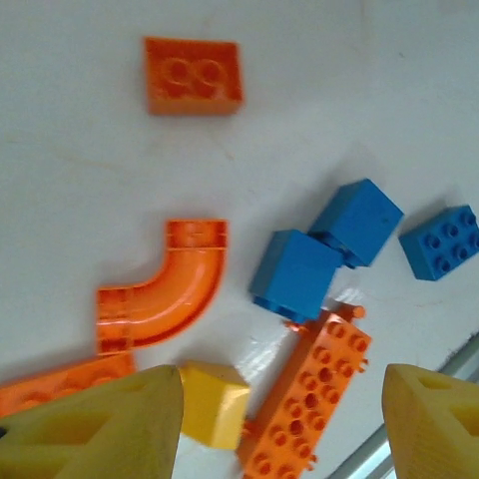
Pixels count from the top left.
<question>To give the blue brick near (445, 241) more sideways clearance from the small orange brick near (194, 75), which way should the blue brick near (445, 241) be slid in the image, right or left?</question>
<answer>right</answer>
<question>As the camera sees it, on which side, right or left, is the blue four-stud lego near (293, 274) free to be touched without a sideways swipe also catching the blue brick near (445, 241)?</question>
<answer>left</answer>
<question>A curtain drawn sideways across the camera's view hides the blue four-stud lego near (293, 274) sooner than the small orange brick near (194, 75). Was it drawn from the left or right?</question>
<answer>right</answer>
<question>Sweeping upward from the bottom border of the picture, would the small orange brick near (194, 75) be reached before the blue brick near (445, 241)?</question>
<answer>no</answer>
